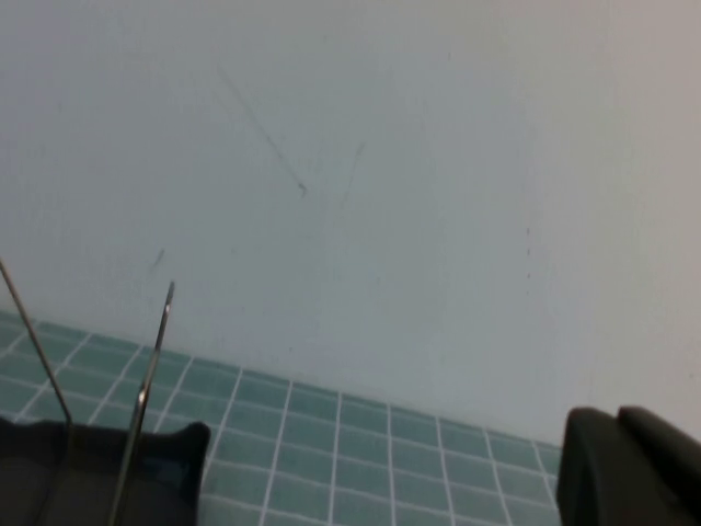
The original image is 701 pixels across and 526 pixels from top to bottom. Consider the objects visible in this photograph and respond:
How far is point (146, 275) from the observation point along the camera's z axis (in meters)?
0.610

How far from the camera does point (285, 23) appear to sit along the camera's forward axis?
516mm

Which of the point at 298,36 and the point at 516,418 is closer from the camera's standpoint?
the point at 298,36

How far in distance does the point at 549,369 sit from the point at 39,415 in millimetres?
437

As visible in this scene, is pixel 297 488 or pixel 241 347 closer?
pixel 297 488

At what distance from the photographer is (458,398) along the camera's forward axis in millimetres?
643

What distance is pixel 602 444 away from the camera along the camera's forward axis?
10.0 centimetres

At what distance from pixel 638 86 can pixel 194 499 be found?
1.477ft

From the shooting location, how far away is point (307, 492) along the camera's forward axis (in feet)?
1.640

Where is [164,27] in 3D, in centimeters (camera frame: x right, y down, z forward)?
(-14.4, -19.6, 52.5)

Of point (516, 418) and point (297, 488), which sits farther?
point (516, 418)

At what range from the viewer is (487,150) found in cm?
54.1

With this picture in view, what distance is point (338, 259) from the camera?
0.591m

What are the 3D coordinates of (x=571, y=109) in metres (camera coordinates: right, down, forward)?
(0.175, -0.132, 0.525)

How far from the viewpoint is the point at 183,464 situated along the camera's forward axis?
0.482 metres

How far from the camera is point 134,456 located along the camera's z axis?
0.478m

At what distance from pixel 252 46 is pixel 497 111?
200mm

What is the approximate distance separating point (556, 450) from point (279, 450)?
0.927ft

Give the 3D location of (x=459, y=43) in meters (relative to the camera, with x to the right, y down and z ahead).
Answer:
(0.085, -0.179, 0.511)

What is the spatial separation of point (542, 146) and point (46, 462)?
1.438 feet

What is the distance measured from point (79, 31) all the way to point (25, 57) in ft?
0.171
